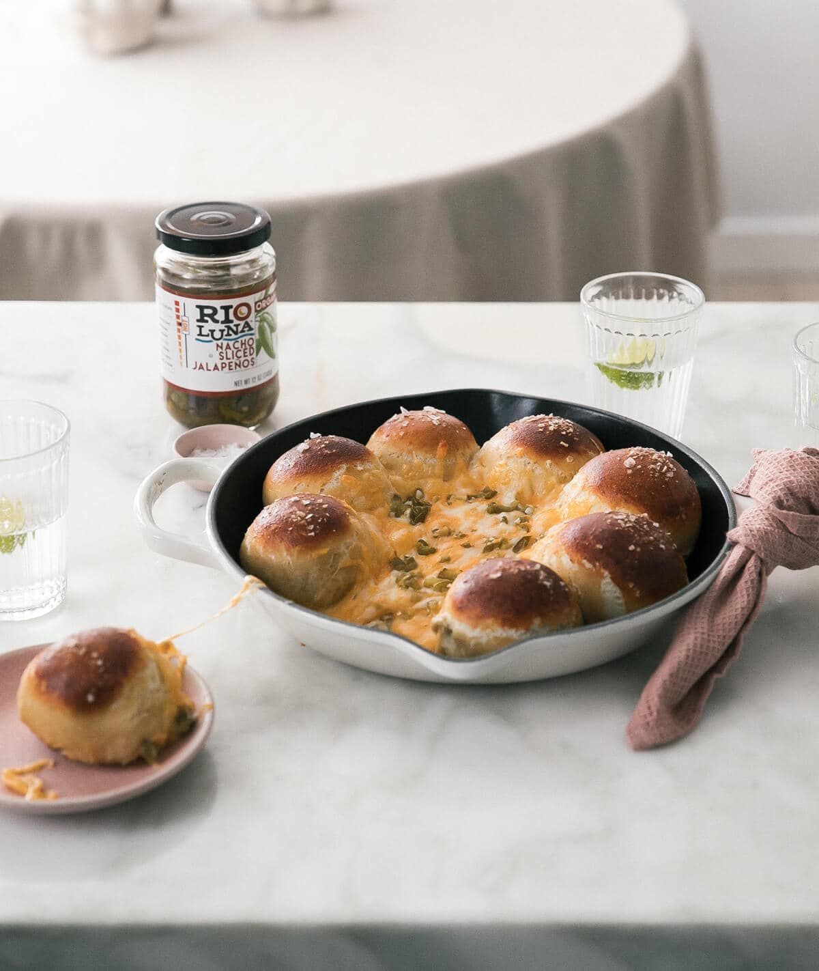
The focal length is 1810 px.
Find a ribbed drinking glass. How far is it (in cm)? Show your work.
Location: (642, 345)
Edge pixels: (635, 273), (648, 425)
Apparent span = √((648 - 635)² + (425 - 273)²) = 153 px
Real span ≈ 9.7 cm
Distance from the camera = focal length × real span / apparent span = 1810 × 9.7 / 153 = 114.8 cm
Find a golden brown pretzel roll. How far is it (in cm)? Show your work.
Location: (105, 697)
Edge pixels: (18, 694), (192, 703)
Apparent span = √((192 - 18)² + (703 - 694)²) = 174 px
Real span ≈ 8.1 cm
Distance from the camera = focal length × real span / apparent span = 1810 × 8.1 / 174 = 84.3 cm
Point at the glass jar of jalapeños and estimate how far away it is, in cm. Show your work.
Location: (218, 313)
Edge pixels: (209, 202), (223, 421)
Apparent span = √((223 - 209)² + (421 - 202)²) = 219 px
Real span ≈ 13.5 cm
Distance from the camera = focal length × real span / apparent span = 1810 × 13.5 / 219 = 111.6 cm
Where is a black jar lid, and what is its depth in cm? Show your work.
Location: (213, 228)
Edge pixels: (156, 229), (269, 227)
Apparent span = √((269 - 156)² + (229 - 227)²) = 113 px
Real span ≈ 6.8 cm
Distance from the camera = focal length × real span / apparent span = 1810 × 6.8 / 113 = 108.9 cm
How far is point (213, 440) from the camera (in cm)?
112.0
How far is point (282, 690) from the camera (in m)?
0.923
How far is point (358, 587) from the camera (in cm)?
93.7
